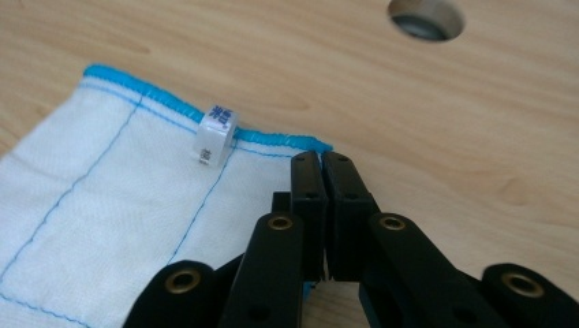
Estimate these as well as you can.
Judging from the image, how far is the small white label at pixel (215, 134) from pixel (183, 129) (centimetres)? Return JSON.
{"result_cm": 1.7}
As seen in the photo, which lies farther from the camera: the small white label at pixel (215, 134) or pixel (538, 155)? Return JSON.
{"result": "pixel (538, 155)"}
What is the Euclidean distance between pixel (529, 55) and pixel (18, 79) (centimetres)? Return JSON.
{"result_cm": 29.4}
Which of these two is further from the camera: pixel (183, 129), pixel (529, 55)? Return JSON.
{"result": "pixel (529, 55)"}
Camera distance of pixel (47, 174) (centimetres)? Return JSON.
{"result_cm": 12.7}
